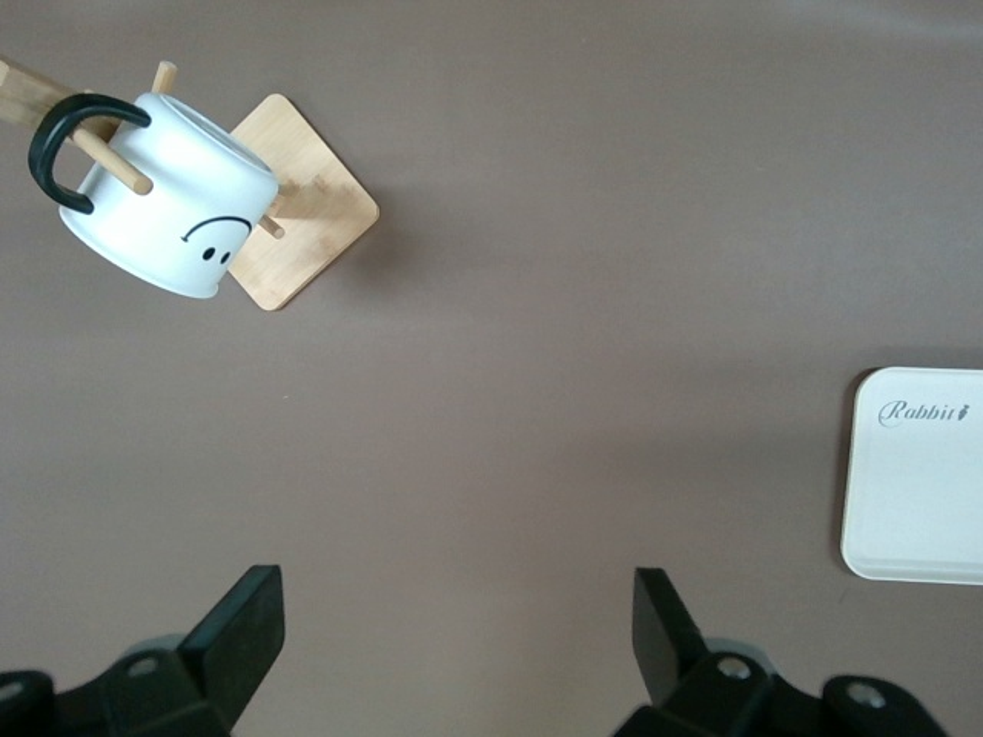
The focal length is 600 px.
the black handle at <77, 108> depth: 11.6 inches
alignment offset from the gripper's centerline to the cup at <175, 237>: 6.7 inches left, 4.9 inches up
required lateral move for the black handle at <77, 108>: left
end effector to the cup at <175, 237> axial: 7.0 inches
